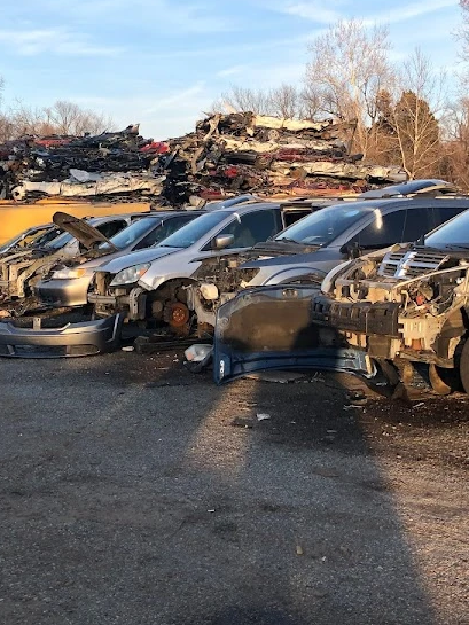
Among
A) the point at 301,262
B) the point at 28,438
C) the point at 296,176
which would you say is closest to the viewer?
the point at 28,438

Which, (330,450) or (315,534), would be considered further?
(330,450)

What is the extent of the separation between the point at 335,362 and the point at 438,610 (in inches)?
148

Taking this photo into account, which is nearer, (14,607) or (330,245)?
(14,607)

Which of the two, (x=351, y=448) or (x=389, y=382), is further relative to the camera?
(x=389, y=382)

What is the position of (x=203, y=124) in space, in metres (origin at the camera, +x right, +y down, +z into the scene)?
(-0.90, -5.48, 22.70)

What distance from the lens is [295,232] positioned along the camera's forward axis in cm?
968

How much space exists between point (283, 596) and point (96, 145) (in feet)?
69.1

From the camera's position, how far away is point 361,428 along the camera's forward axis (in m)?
6.34

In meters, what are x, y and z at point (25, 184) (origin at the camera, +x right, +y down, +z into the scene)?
(-5.58, -3.43, 20.72)

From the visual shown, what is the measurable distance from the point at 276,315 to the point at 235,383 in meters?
0.92

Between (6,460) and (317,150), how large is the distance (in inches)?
659

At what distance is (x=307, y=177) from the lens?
19647 mm

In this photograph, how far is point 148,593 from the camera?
12.0ft

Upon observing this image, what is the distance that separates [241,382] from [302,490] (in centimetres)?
301

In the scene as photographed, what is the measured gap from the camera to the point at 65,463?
5.53m

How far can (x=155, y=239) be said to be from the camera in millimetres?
12193

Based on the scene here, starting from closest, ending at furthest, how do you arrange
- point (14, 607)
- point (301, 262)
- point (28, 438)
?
point (14, 607) < point (28, 438) < point (301, 262)

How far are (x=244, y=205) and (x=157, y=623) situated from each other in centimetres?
797

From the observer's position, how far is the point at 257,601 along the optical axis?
3.60 m

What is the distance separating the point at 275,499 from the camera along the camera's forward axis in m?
4.82

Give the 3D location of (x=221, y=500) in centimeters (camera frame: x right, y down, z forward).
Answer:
(-8, 113, 482)

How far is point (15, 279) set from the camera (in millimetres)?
13958
